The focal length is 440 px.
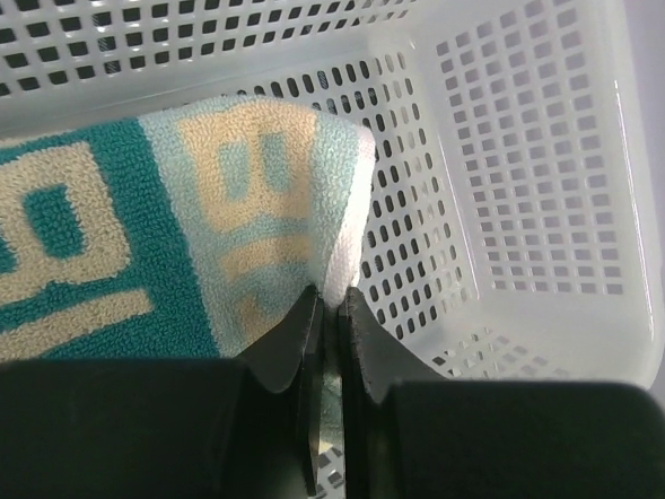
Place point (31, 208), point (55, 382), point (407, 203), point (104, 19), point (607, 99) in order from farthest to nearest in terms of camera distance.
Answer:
point (407, 203), point (607, 99), point (104, 19), point (31, 208), point (55, 382)

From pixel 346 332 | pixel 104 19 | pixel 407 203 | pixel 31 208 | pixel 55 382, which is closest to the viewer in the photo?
pixel 55 382

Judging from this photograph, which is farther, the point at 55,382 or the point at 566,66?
the point at 566,66

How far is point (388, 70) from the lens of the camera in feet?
0.870

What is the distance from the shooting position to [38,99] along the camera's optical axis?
180 mm

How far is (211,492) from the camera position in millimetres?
33

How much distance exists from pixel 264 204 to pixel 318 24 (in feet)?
0.403

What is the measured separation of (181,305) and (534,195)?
0.209 metres

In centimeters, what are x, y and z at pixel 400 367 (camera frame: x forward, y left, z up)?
(8.1, -1.3, -2.2)

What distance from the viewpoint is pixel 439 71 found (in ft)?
0.889

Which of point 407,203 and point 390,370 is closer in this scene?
point 390,370

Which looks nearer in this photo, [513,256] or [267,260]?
[267,260]

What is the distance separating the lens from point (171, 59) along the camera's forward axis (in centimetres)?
19.6

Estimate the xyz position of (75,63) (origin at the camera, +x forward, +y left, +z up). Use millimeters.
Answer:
(173, 101, 73)

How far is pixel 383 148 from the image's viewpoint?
0.872ft

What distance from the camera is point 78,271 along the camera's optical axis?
0.142 metres

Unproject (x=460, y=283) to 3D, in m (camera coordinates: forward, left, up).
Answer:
(0.299, -0.087, -0.023)

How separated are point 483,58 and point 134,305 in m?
0.226

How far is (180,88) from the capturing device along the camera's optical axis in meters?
0.211

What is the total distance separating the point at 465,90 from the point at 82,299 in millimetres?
233

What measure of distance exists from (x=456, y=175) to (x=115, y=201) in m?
0.211

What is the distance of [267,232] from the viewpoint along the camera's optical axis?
15.2 cm

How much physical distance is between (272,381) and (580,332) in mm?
245
